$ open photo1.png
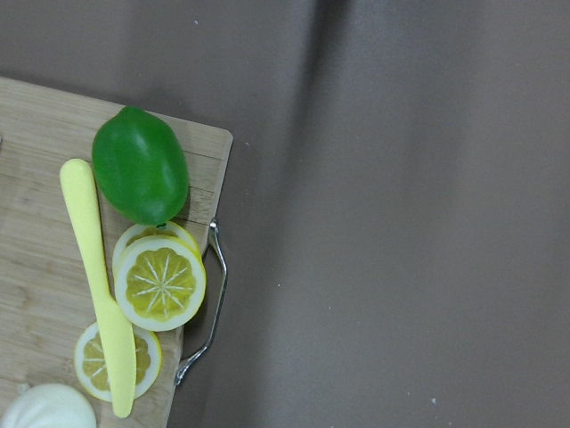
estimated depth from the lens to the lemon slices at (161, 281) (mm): 262
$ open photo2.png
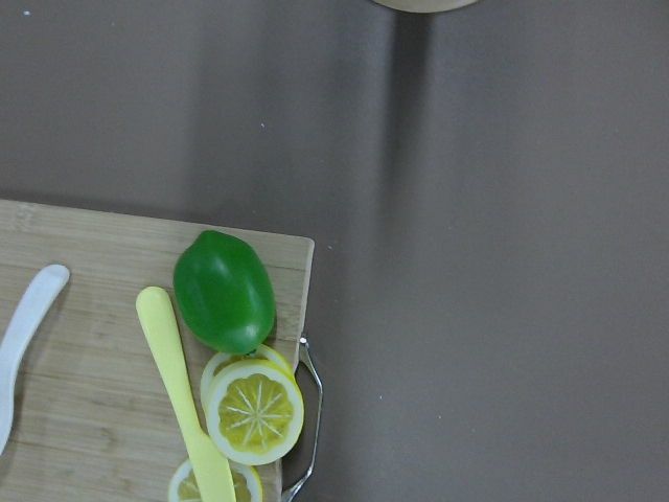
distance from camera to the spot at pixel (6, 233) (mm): 311
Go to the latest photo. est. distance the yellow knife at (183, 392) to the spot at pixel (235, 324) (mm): 71
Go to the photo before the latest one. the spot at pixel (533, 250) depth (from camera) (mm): 287
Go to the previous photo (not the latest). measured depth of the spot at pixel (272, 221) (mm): 291
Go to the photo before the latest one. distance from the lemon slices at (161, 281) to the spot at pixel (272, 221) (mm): 84
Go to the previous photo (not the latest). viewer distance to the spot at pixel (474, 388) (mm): 289
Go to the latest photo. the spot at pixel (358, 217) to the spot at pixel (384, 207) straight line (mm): 18
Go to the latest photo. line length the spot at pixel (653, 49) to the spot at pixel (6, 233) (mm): 429
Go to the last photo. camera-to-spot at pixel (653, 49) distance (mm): 303
